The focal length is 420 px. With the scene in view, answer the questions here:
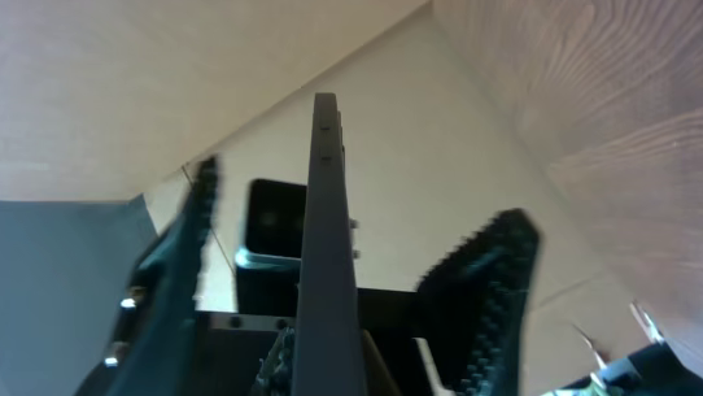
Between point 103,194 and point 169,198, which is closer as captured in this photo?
point 103,194

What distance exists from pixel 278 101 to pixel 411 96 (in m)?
0.27

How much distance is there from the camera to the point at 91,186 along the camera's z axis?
0.76 metres

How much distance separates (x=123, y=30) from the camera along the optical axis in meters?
0.46

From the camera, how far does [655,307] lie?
697 mm

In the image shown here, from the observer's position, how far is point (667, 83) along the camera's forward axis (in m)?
0.34

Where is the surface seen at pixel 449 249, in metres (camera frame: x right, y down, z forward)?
(0.193, 0.102, 0.840)

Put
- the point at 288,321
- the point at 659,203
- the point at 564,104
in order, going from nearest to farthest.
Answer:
the point at 288,321
the point at 659,203
the point at 564,104

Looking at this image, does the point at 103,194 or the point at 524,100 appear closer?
the point at 524,100

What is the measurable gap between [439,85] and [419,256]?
34.4cm

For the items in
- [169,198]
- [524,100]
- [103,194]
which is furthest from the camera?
[169,198]

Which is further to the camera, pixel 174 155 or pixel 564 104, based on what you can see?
pixel 174 155

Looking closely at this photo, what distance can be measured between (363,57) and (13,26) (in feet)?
1.97

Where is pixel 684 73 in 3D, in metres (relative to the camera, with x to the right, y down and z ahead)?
(0.249, -0.093, 0.320)

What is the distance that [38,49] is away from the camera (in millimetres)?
422

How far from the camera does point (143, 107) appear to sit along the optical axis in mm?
614

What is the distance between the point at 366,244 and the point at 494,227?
2.387 ft

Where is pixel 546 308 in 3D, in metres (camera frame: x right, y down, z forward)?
(0.370, 0.209, 0.808)

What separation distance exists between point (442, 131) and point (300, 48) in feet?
1.07

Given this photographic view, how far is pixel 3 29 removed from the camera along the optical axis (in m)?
0.38

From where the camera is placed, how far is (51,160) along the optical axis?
2.020 ft

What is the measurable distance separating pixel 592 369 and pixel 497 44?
1.999ft

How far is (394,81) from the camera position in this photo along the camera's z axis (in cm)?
85.3
